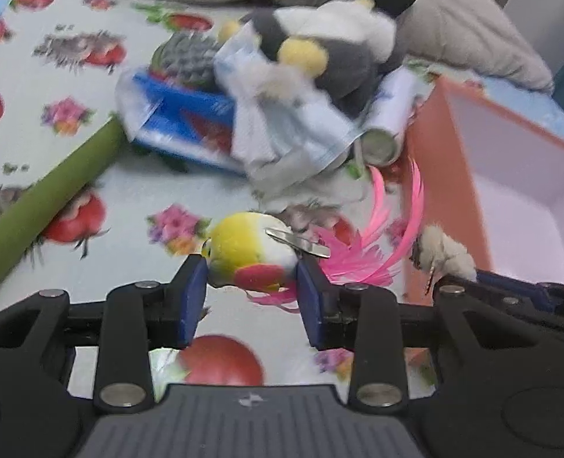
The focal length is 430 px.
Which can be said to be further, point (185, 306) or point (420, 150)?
point (420, 150)

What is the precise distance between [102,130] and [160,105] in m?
0.06

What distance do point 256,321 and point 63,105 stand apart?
12.07 inches

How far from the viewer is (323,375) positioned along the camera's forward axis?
1.130ft

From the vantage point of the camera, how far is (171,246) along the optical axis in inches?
14.65

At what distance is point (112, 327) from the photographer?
8.3 centimetres

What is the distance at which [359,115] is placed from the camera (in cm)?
58.9

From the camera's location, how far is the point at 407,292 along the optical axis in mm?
424

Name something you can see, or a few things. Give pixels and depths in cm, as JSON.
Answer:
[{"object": "yellow bird toy", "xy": [250, 251], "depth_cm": 15.4}, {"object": "flowered bed", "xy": [90, 56], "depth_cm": 47.8}]

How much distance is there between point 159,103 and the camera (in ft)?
1.29

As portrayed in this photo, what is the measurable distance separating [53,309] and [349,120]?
0.55 m

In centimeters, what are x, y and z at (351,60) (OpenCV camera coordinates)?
(8.8, -20.4, 50.0)

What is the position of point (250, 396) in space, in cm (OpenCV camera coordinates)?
(-0.5, 2.7, 6.5)

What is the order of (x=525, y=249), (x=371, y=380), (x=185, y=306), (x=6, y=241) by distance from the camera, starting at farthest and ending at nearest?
(x=525, y=249), (x=6, y=241), (x=185, y=306), (x=371, y=380)

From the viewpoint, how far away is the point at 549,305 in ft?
0.58

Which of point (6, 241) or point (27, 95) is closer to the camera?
point (6, 241)

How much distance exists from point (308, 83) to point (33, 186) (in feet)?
0.94

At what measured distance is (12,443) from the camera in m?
0.05
